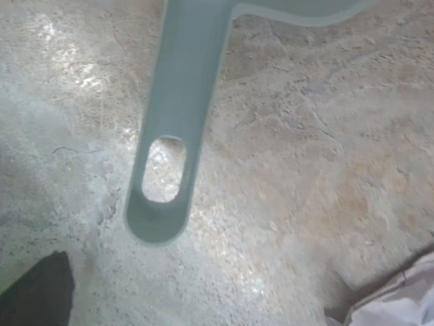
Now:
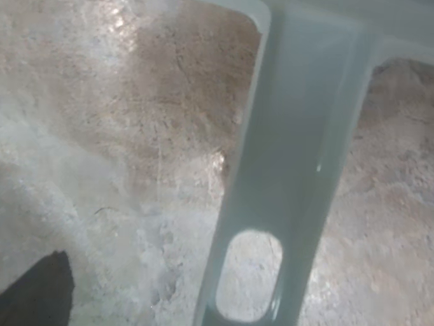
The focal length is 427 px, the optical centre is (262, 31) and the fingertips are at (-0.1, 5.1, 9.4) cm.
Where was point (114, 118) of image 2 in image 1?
[67, 77]
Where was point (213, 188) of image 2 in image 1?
[139, 123]
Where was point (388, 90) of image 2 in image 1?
[259, 49]
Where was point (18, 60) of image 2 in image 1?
out of view
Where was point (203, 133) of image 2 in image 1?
[133, 86]
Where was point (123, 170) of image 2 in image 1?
[74, 117]
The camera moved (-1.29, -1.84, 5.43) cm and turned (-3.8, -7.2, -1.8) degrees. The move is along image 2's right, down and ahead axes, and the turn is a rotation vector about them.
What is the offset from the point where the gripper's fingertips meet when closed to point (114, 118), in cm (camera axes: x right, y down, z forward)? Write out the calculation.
In image 1: (67, 77)
Lens distortion: small
Without the rotation = (67, 77) rotated by (3.8, 7.2, 1.8) degrees = (129, 42)
Disparity in y = 42 - 118 = -76 px
Pixels from centre = 42 - 31 = 11 px
Depth = (focal length * move down - pixels from centre * move ahead) / disparity = (427 * (-1.84) - 11 * 5.43) / (-76) = (-785.68 - 59.73) / (-76) = -845.41 / (-76) = 11.1 cm
Right of the camera ~ -3.8 cm
Down from the camera ~ 2.1 cm
From the fingertips = (right, down, depth) - fingertips = (-3.8, 2.1, 11.1) - (-0.1, 5.1, 9.4) = (-3.7, -3.0, 1.7) cm
Would the fingertips close on that exact spot? no
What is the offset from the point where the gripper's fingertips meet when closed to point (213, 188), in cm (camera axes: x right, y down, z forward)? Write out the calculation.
In image 1: (139, 123)
Lens distortion: small
Without the rotation = (139, 123) rotated by (3.8, 7.2, 1.8) degrees = (194, 89)
Disparity in y = 89 - 188 = -99 px
Pixels from centre = 89 - 31 = 58 px
Depth = (focal length * move down - pixels from centre * move ahead) / disparity = (427 * (-1.84) - 58 * 5.43) / (-99) = (-785.68 - 314.94) / (-99) = -1100.62 / (-99) = 11.1 cm
Right of the camera ~ -1.3 cm
Down from the camera ~ 3.8 cm
From the fingertips = (right, down, depth) - fingertips = (-1.3, 3.8, 11.1) - (-0.1, 5.1, 9.4) = (-1.2, -1.3, 1.7) cm
Would the fingertips close on that exact spot? no
